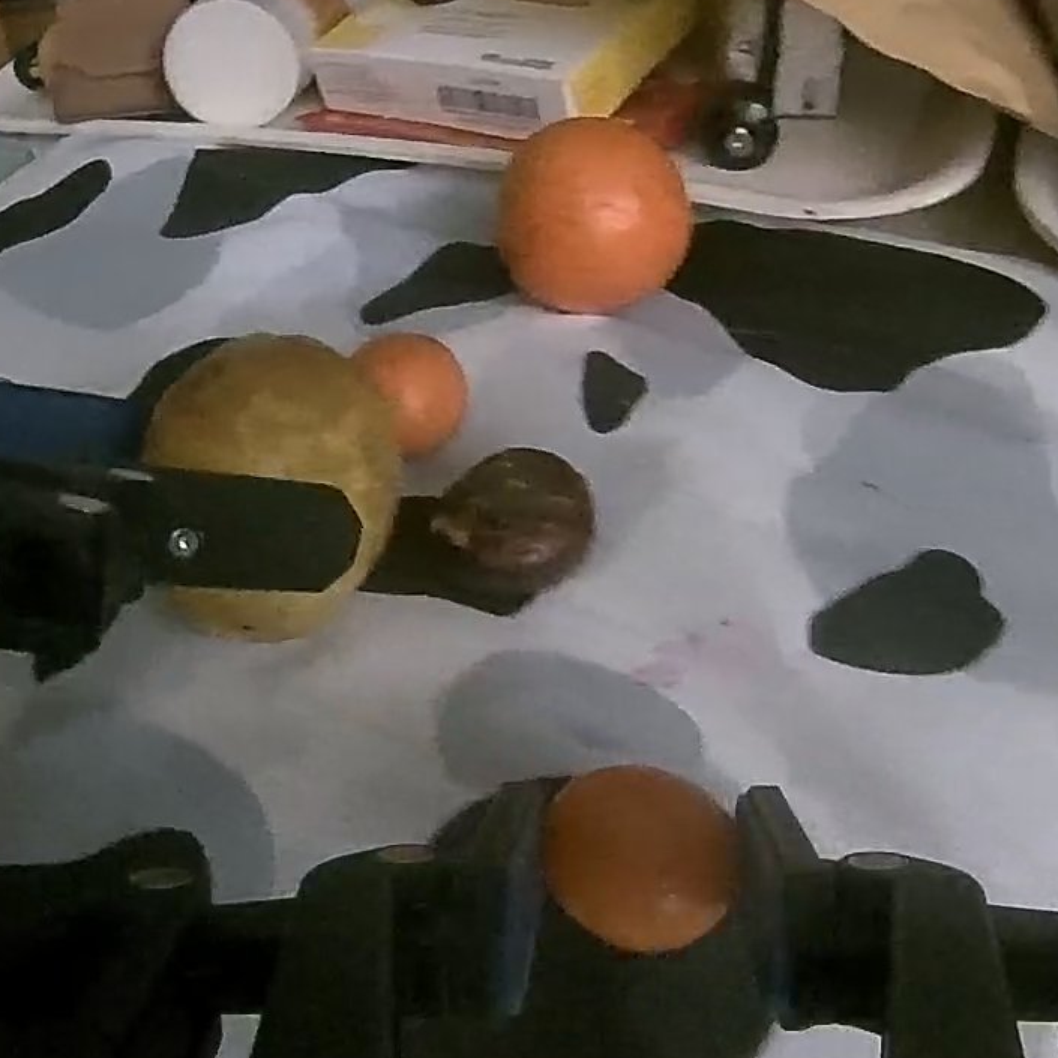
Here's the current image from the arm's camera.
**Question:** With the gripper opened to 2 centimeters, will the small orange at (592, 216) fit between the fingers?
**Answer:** nope

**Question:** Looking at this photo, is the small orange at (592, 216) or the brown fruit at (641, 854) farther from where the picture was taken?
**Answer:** the small orange

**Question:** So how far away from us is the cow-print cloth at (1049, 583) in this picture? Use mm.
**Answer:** 220 millimeters

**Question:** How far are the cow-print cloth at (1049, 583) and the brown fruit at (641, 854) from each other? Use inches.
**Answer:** 4.9 inches

